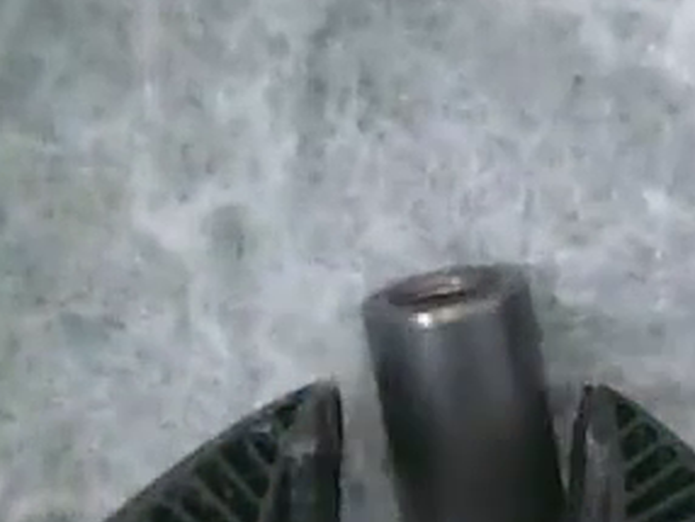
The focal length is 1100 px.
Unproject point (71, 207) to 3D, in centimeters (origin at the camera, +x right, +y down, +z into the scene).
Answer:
(-3.3, -0.7, 13.6)

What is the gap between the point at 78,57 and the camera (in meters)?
0.133

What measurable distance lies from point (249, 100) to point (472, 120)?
27 mm

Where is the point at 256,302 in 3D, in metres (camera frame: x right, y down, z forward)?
(-0.011, 0.005, 0.137)

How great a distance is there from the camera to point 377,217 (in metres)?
0.134

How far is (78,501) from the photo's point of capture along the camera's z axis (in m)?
0.143

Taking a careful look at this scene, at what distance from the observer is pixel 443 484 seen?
12.5 cm

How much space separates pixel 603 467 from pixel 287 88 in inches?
2.25

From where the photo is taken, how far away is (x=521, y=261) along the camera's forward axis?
0.134m

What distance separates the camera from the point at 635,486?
4.40 inches

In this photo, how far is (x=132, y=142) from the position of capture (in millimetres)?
134

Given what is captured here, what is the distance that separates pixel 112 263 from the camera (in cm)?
13.7

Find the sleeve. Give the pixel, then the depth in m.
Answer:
[453, 394], 0.121 m

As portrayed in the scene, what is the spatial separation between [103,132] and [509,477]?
6.3 cm

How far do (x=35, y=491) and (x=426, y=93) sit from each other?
2.77 inches
